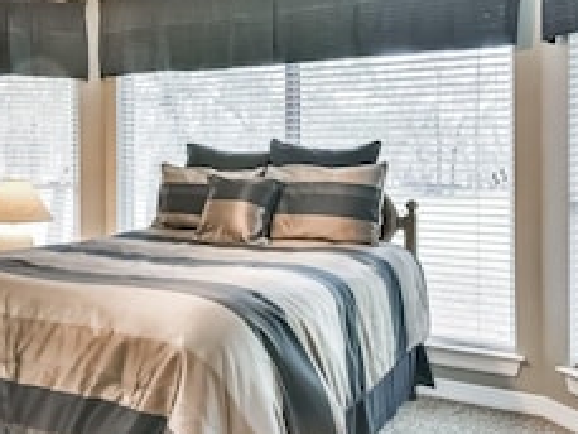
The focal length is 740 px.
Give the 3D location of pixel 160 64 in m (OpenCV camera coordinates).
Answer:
(-0.88, -1.03, 4.80)

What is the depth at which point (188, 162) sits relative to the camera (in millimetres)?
4374

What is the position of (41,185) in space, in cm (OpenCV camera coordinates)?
(-175, -22, 498)

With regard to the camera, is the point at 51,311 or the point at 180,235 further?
the point at 180,235

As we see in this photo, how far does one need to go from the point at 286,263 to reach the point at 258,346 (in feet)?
2.80

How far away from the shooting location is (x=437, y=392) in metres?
4.27

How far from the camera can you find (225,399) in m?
2.09

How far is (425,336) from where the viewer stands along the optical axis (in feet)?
12.8

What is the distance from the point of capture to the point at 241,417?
2097 millimetres

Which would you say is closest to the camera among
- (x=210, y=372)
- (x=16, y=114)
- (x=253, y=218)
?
(x=210, y=372)

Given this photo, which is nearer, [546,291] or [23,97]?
[546,291]

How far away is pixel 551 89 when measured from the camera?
3.84 metres

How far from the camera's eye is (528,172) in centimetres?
395

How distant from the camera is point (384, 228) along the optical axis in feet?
13.1

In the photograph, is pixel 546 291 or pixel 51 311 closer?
pixel 51 311

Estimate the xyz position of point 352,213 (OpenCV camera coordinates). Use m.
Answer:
(0.28, -0.03, 3.69)

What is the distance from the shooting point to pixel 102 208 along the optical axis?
5.13 meters

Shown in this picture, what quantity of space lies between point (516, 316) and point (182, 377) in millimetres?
2462

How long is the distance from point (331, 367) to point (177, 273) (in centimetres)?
64

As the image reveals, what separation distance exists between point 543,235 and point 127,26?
2.89 m

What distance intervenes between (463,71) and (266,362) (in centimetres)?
245

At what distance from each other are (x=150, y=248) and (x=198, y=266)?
0.52 m

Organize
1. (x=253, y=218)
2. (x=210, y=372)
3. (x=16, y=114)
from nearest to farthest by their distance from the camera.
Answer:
1. (x=210, y=372)
2. (x=253, y=218)
3. (x=16, y=114)
